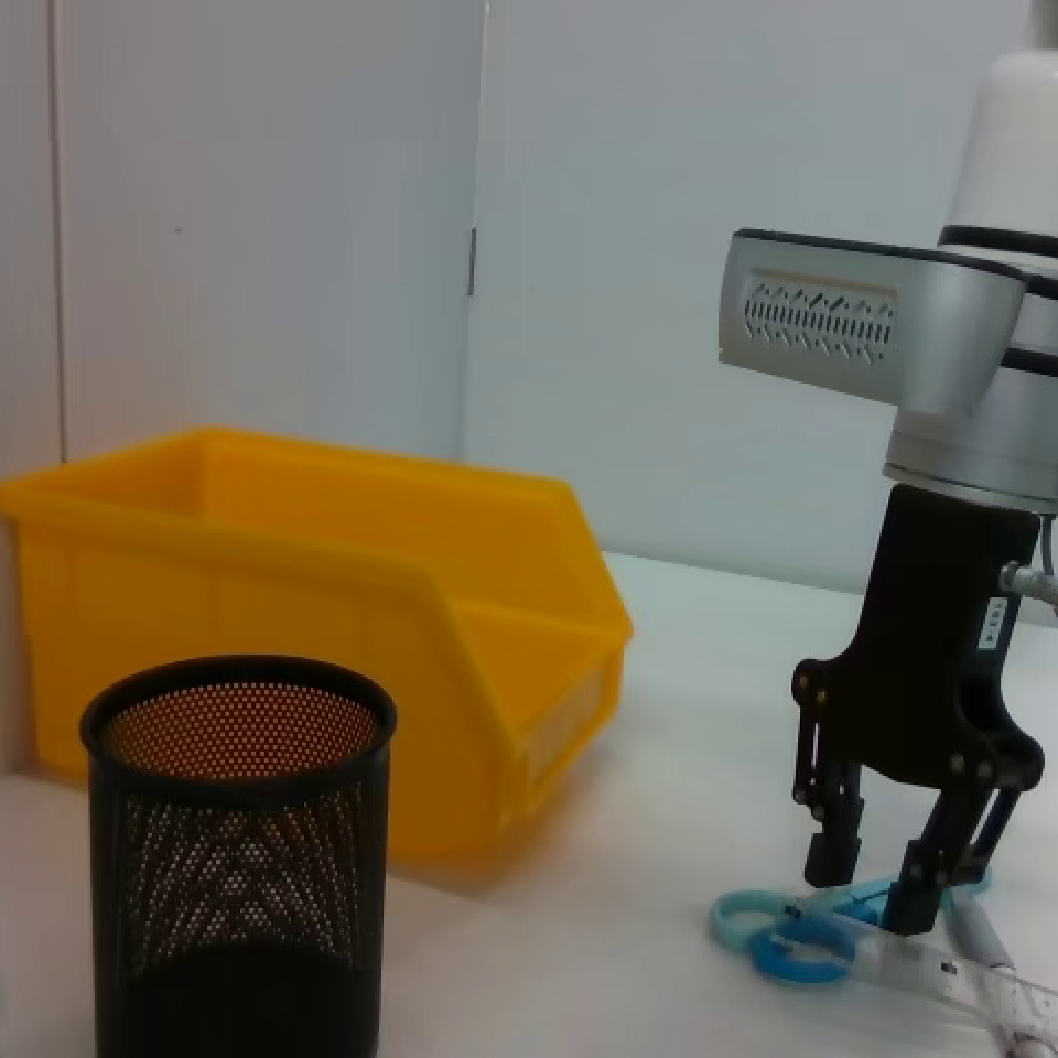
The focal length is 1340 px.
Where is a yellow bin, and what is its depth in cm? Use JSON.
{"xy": [311, 556], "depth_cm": 46.1}
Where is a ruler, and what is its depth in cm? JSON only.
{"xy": [1006, 1001], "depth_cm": 42.1}
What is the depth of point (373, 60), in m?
0.726
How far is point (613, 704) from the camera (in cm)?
56.4
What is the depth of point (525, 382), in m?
0.906
